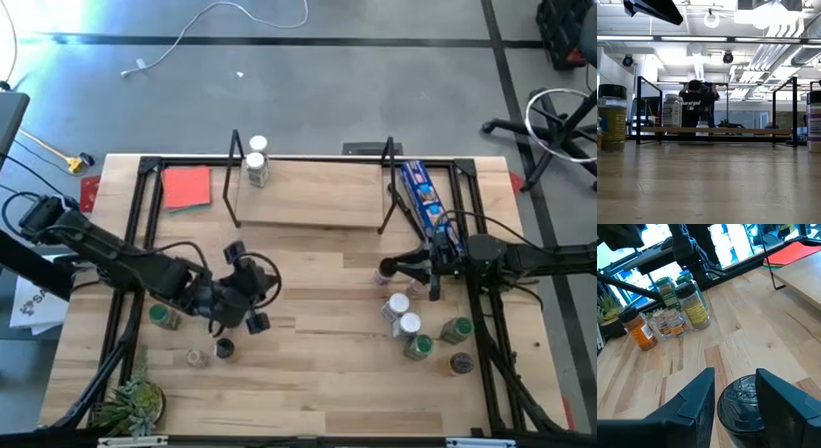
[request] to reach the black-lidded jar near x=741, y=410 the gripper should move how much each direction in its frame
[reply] You'd move 3 mm to the right, 22 mm down and 0 mm forward.
